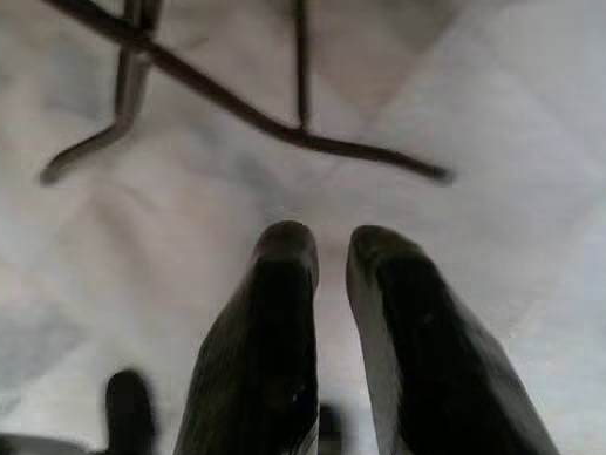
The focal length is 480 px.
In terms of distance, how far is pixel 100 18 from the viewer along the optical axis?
34.6 cm

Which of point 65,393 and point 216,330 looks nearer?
point 216,330

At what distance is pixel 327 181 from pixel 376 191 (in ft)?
0.243

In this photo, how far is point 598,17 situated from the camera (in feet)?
2.681

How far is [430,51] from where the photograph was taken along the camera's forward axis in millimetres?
800

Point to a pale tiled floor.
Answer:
(517,79)

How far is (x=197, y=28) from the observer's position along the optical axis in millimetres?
815

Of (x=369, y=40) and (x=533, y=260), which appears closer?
(x=533, y=260)

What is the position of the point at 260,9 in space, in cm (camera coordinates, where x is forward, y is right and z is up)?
(81.8, -7.5, 38.5)

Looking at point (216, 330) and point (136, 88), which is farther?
point (136, 88)

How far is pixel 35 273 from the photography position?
28.59 inches

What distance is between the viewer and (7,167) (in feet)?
2.592

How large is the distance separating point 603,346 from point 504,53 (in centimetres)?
48.0

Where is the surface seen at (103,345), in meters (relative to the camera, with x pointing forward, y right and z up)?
(0.681, -0.287, -0.170)

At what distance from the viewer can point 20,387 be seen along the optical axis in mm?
680

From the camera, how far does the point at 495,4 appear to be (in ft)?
2.694

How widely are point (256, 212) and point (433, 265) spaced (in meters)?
0.631

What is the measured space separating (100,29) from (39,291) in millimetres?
508
